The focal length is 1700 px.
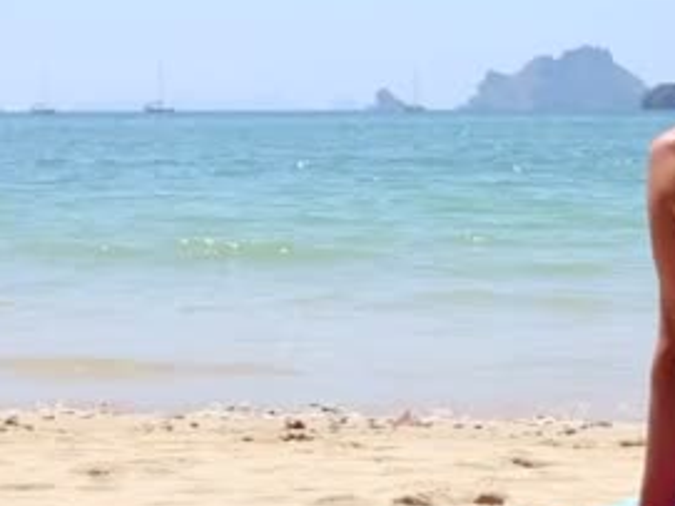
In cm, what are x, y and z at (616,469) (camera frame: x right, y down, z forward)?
(86, 67, 522)

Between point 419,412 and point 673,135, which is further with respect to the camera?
point 419,412

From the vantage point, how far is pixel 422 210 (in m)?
17.6

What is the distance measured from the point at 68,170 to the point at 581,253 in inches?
733

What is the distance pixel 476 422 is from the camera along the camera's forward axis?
6651mm

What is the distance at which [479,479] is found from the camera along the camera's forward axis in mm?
4913

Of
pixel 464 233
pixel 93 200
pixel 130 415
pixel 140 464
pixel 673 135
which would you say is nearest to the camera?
pixel 673 135

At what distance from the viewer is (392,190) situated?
71.8 ft

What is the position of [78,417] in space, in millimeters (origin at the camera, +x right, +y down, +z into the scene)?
(-1011, 643, 6780)

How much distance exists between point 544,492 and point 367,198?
15.7 m

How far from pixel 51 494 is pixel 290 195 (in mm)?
16908

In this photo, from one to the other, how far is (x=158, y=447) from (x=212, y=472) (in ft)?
2.30

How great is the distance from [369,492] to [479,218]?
11756 millimetres

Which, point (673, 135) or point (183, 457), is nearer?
point (673, 135)

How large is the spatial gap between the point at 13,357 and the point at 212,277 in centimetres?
344

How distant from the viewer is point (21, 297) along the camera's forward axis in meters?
10.8

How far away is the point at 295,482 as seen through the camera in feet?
16.3

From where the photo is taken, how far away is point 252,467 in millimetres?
5296

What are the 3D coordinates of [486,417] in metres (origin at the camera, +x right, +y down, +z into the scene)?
(0.60, 0.66, 6.84)

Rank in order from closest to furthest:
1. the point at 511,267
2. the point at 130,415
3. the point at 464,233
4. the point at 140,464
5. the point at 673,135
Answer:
the point at 673,135, the point at 140,464, the point at 130,415, the point at 511,267, the point at 464,233

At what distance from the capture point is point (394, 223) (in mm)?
15936

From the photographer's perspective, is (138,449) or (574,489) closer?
(574,489)

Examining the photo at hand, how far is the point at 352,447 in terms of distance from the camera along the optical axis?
5.80m
